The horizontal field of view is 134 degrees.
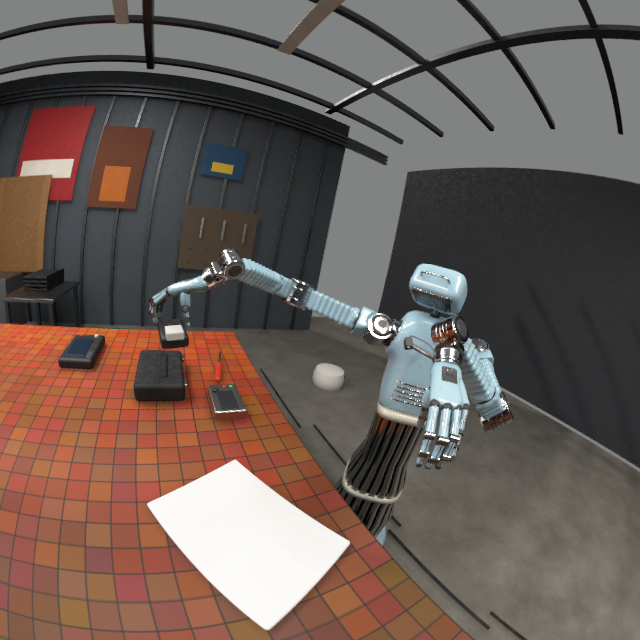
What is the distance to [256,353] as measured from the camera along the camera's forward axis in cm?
389.5

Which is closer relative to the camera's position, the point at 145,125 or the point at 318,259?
the point at 145,125

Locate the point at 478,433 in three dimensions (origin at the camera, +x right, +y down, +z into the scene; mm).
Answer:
(1933, 1384, 2747)

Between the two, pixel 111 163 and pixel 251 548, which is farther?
pixel 111 163

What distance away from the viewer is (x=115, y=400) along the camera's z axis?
0.929 metres

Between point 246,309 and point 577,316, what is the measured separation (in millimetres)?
5746

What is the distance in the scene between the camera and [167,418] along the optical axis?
3.116 feet

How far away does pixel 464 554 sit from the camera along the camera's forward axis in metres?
1.198

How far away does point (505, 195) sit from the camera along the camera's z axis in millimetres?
4138

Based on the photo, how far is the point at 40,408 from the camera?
2.187ft

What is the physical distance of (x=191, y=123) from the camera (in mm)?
3148

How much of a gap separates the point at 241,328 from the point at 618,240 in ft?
22.142

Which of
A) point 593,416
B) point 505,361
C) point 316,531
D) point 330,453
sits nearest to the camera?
point 316,531

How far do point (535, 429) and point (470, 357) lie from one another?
3948 mm

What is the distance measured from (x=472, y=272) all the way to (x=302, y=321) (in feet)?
11.898

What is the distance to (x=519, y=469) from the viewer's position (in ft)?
6.817

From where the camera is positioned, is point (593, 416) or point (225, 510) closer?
point (225, 510)

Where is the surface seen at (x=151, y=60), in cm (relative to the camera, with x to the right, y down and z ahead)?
(-242.9, -374.0, 209.2)

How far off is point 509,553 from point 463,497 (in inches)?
27.07

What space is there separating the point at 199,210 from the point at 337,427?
11.714 ft

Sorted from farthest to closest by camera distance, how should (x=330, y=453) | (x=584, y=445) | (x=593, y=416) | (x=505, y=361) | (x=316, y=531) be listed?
(x=505, y=361) → (x=593, y=416) → (x=584, y=445) → (x=330, y=453) → (x=316, y=531)

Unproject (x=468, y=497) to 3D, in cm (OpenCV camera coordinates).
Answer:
(127.2, 152.1, 175.3)

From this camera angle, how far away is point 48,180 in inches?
86.68
